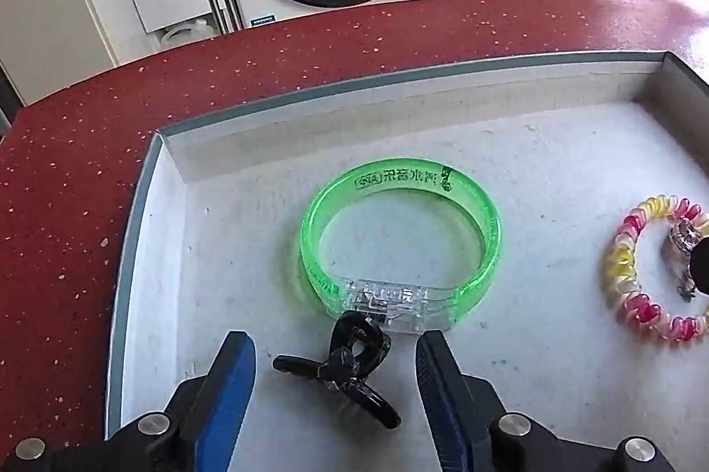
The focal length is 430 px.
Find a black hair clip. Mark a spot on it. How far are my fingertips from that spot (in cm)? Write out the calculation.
Where the fingertips would meet: pixel (334, 343), depth ≈ 13.1 cm
Black hair clip: pixel (344, 370), depth ≈ 12.3 cm
Ahead = object depth − fingertip depth = 12.3 − 13.1 = -0.8 cm
Right of the fingertips ≈ 0.3 cm
Down from the fingertips ≈ 0.6 cm
Distance = √(ahead² + right² + down²) = √((-0.8)² + 0.3² + 0.6²) = 1.0 cm
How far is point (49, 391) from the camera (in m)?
0.151
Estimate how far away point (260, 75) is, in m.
0.273
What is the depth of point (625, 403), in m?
0.113
